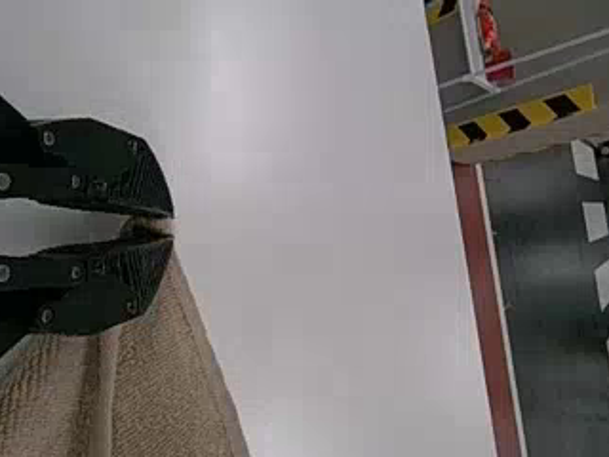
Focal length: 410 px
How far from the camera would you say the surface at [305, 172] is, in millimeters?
In camera coordinates, the surface at [305, 172] has a depth of 316 millimeters.
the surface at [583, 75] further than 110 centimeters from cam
Yes
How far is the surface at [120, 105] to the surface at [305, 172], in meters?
In the real scene, the surface at [120, 105] and the surface at [305, 172] are separated by 0.138 meters, point to point.
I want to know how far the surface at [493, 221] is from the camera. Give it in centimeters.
From the viewpoint of this photo, the surface at [493, 221] is 289.0 centimeters away.
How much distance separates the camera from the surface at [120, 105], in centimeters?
The surface at [120, 105] sits 22.7 centimeters from the camera.
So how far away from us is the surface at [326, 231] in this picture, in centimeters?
In camera coordinates, the surface at [326, 231] has a depth of 32.1 centimeters.
